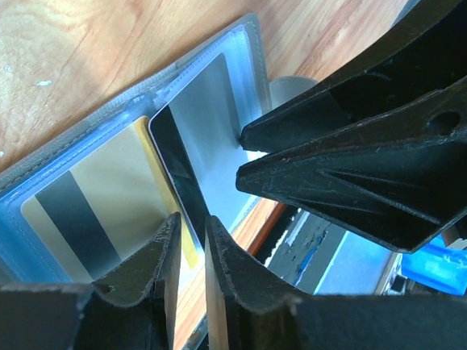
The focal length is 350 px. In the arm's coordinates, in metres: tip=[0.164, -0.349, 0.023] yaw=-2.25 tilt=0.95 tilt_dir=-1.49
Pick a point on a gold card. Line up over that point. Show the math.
Gold card: at (89, 187)
Going straight down, the gripper lands at: (166, 211)
Gap right in the picture ≈ -0.044 m
Gap up in the picture ≈ 0.024 m
Picture right, in the arm's axes = (cos(yaw), sin(yaw)) = (cos(-2.25), sin(-2.25)) = (-0.628, -0.778)
Picture up, in the arm's axes = (-sin(yaw), cos(yaw)) = (0.778, -0.628)
Move = gap right × picture right + gap up × picture up = -0.044 × (-0.628, -0.778) + 0.024 × (0.778, -0.628) = (0.046, 0.019) m
Goal = tip + move = (0.164, -0.349) + (0.046, 0.019) = (0.210, -0.330) m
Distance to move = √(0.046² + 0.019²) = 0.050 m
Lined up already (within 0.02 m)? 0.050 ≥ 0.02, so no
